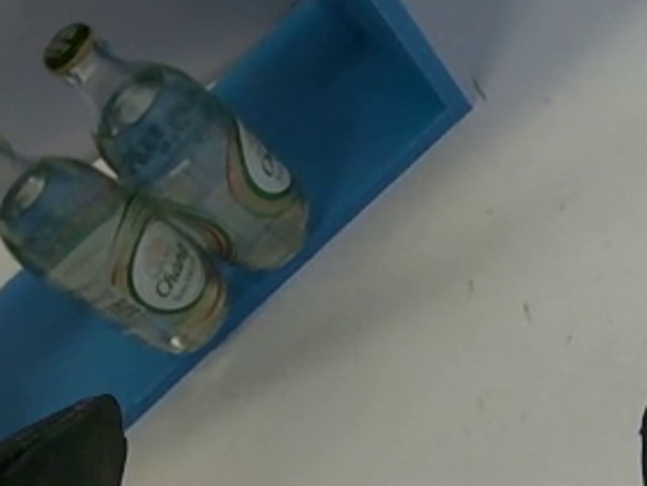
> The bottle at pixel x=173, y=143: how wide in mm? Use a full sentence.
A gripper closing on the bottle at pixel x=173, y=143 needs an opening of about 63 millimetres.
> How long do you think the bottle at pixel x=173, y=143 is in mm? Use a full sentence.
Judging from the image, the bottle at pixel x=173, y=143 is about 166 millimetres long.
